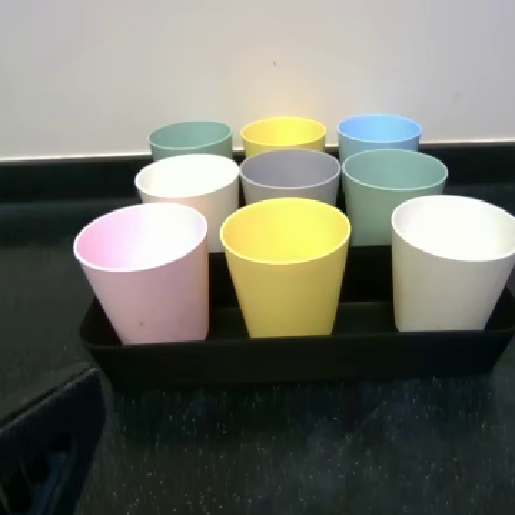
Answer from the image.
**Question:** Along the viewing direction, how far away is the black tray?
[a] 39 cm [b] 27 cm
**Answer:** [b] 27 cm

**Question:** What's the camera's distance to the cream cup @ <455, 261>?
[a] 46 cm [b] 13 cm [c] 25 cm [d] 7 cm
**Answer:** [c] 25 cm

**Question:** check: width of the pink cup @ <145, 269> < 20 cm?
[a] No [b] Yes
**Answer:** [b] Yes

